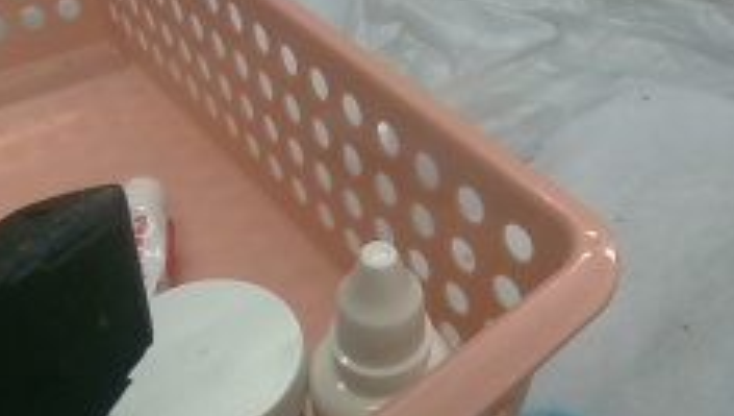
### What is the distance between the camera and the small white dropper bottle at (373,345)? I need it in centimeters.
Roughly 12.2 cm

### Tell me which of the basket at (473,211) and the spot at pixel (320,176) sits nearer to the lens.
The basket at (473,211)

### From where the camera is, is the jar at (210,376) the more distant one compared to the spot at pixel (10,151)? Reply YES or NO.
NO

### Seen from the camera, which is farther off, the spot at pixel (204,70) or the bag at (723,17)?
The bag at (723,17)

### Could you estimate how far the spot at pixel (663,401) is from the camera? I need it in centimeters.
Roughly 18.3 cm

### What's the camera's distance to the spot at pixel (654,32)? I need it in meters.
Roughly 0.329 m

